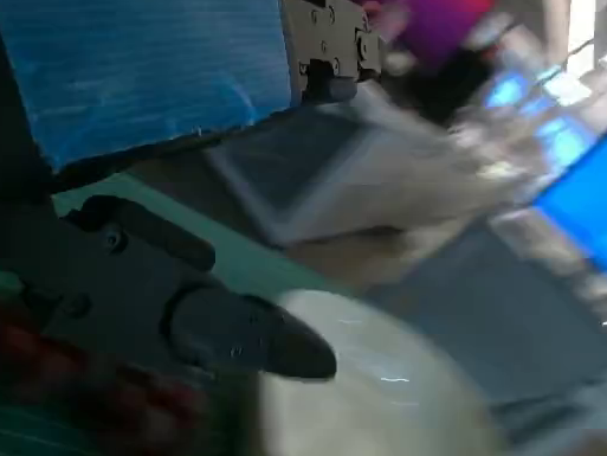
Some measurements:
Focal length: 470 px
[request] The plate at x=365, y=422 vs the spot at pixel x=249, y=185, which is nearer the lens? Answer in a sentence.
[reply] The closer one is the plate at x=365, y=422.
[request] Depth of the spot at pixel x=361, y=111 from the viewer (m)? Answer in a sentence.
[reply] Its depth is about 1.49 metres.
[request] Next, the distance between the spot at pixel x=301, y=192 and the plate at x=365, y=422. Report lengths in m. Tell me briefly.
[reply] Somewhere around 1.24 metres.
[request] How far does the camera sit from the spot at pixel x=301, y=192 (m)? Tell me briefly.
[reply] Depth: 1.60 metres.
